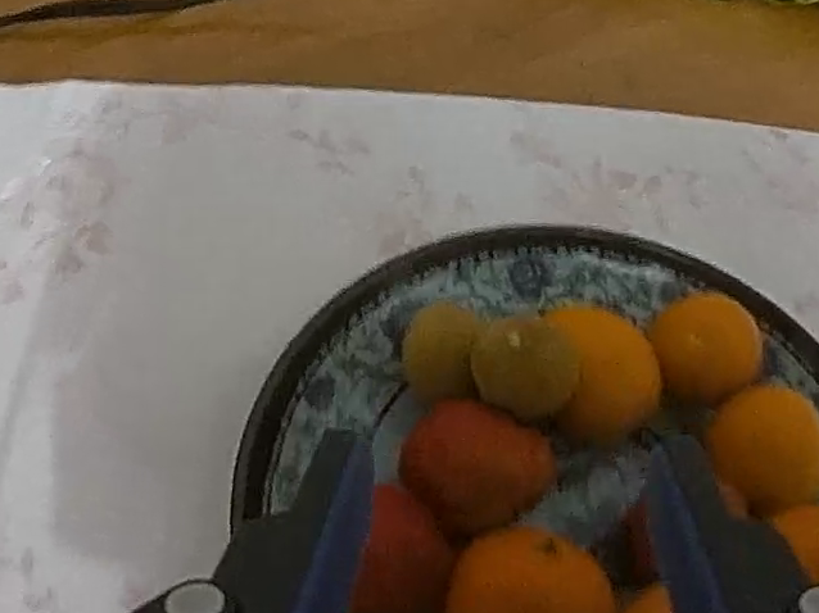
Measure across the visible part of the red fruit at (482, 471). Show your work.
Real size ≈ 3.1 cm
Opposite edges: (429, 410), (520, 515)
Size in the image = √((520 − 429)² + (515 − 410)²) = 139 px
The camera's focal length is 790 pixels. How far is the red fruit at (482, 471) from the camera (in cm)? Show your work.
Depth = focal length × real size ÷ size in the image = 790 × 3.1 ÷ 139 = 17.6 cm
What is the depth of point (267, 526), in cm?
9.1
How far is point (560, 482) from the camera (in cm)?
19.6
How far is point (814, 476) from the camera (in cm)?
18.4
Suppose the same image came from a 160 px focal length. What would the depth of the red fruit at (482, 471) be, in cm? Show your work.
Depth = focal length × real size ÷ size in the image = 160 × 3.1 ÷ 139 = 3.6 cm
